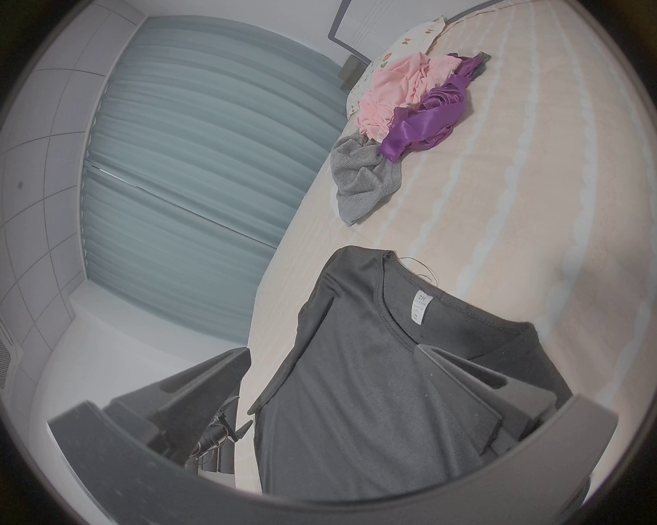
Prompt: How far away from the viewer does point (x=253, y=200) sit, in mm?
Response: Approximately 1409 mm

Prompt: How much greater is the camera distance to point (x=221, y=163) than to point (x=394, y=318), in mm?
Response: Approximately 1001 mm

Prompt: Estimate how far point (x=398, y=338) lies from point (x=253, y=200) in the physical scene. In mm, please.
Response: Approximately 1557 mm

Prompt: For this image, determine the depth of point (x=478, y=202). In mm, please.
Response: Approximately 144 mm

